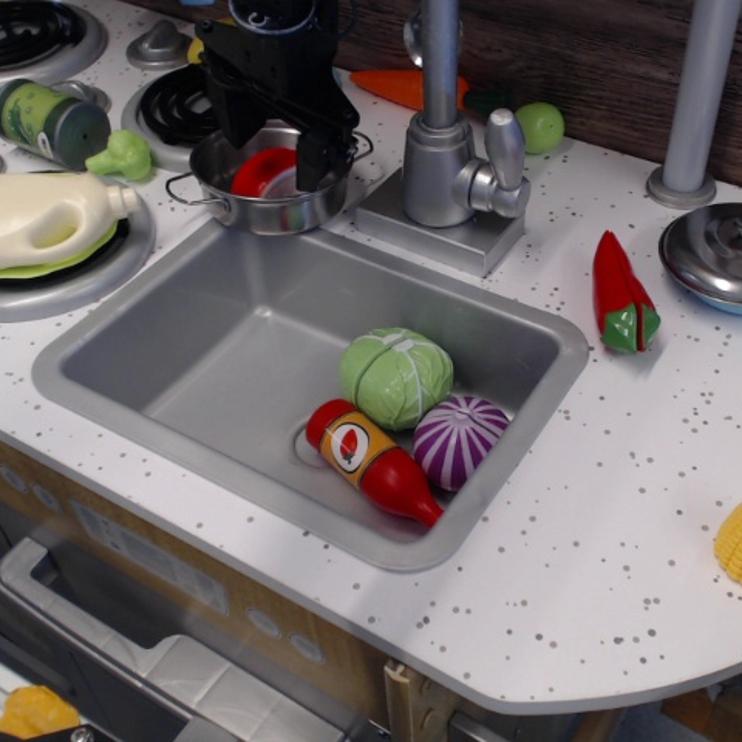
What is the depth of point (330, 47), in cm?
48.9
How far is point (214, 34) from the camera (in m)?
0.49
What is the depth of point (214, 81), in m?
0.50
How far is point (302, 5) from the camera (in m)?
0.44
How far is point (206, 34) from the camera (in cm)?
49.3
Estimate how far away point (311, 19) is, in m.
0.45
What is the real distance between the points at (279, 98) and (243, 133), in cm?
7.2
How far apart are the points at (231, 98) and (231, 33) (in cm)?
3.4
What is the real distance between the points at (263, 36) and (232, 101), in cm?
8.4
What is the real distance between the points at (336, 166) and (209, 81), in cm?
8.1
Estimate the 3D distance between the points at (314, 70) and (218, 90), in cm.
5.6
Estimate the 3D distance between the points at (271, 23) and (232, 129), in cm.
10.2
